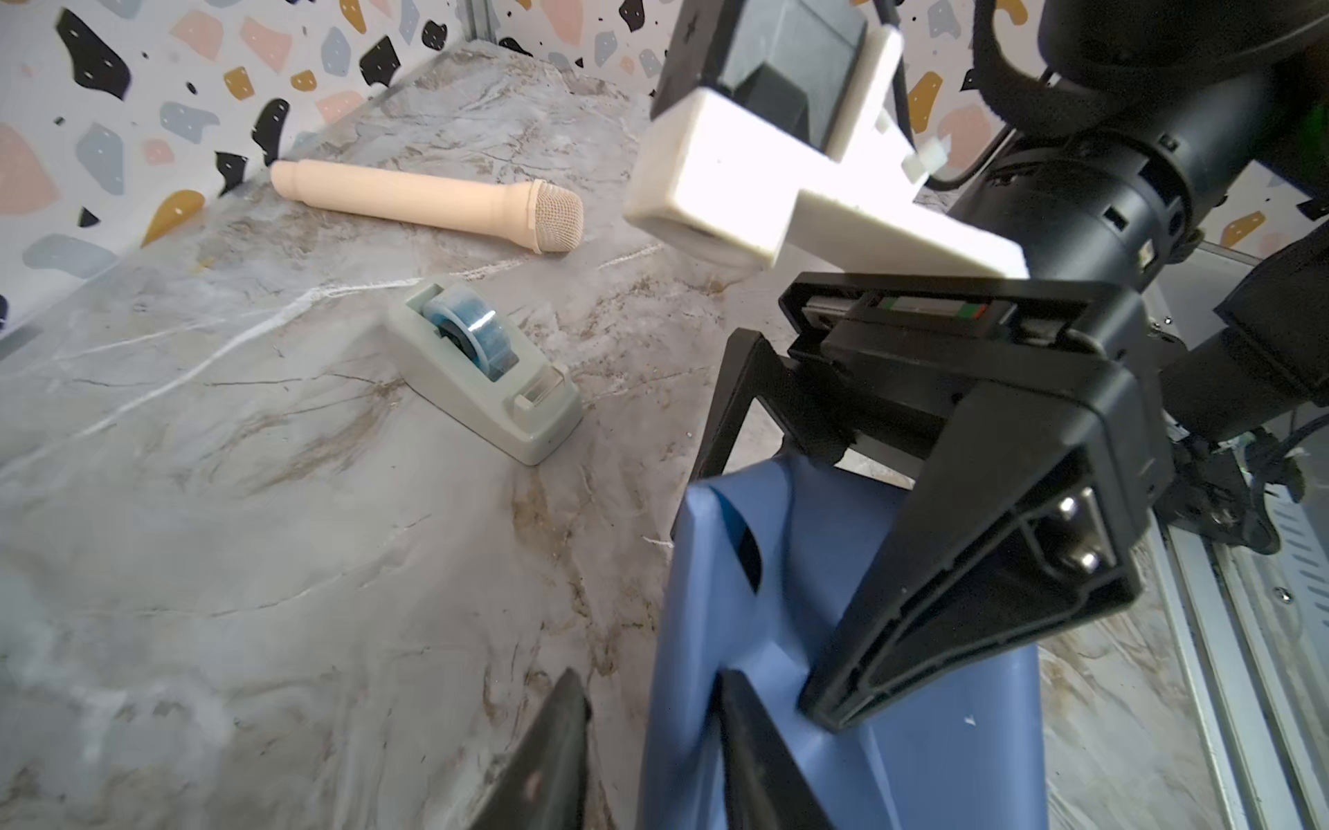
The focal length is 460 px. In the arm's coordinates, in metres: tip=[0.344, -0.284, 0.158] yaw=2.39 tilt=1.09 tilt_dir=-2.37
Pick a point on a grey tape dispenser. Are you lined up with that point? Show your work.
Grey tape dispenser: pixel (490, 373)
Where the gripper would land if it went straight down: (651, 707)
Error right in the image ≈ -0.083 m
Error up in the image ≈ 0.170 m
Image right, in the arm's axes = (cos(yaw), sin(yaw)) = (cos(2.39), sin(2.39)) = (-0.731, 0.683)
Image up, in the arm's axes = (-sin(yaw), cos(yaw)) = (-0.683, -0.731)
Move = error right * image right + error up * image up = -0.083 * (-0.731, 0.683) + 0.170 * (-0.683, -0.731) = (-0.055, -0.181) m
Target = tip + move = (0.344, -0.284) + (-0.055, -0.181) = (0.289, -0.465) m
Distance to move = sqrt((-0.055)^2 + (-0.181)^2) = 0.189 m
Lined up (within 0.02 m)? 0.189 >= 0.02, so no
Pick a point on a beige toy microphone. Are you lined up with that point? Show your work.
Beige toy microphone: pixel (430, 203)
Where the gripper would land if it went straight down: (651, 707)
Error right in the image ≈ -0.159 m
Error up in the image ≈ 0.331 m
Image right, in the arm's axes = (cos(yaw), sin(yaw)) = (cos(2.39), sin(2.39)) = (-0.731, 0.683)
Image up, in the arm's axes = (-sin(yaw), cos(yaw)) = (-0.683, -0.731)
Move = error right * image right + error up * image up = -0.159 * (-0.731, 0.683) + 0.331 * (-0.683, -0.731) = (-0.110, -0.351) m
Target = tip + move = (0.344, -0.284) + (-0.110, -0.351) = (0.234, -0.635) m
Distance to move = sqrt((-0.110)^2 + (-0.351)^2) = 0.368 m
Lined up (within 0.02 m)? 0.368 >= 0.02, so no
